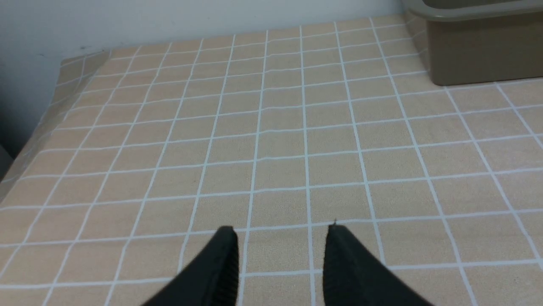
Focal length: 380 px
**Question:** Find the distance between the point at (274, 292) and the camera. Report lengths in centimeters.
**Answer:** 25.8 centimetres

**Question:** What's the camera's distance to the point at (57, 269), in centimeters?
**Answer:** 29.7 centimetres

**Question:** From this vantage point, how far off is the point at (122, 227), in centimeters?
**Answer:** 31.9 centimetres

